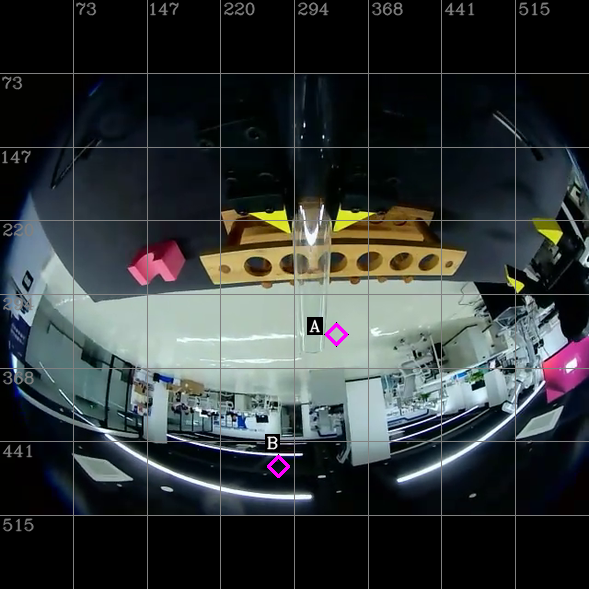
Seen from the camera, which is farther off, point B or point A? point B
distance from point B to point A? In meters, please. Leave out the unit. 4.57
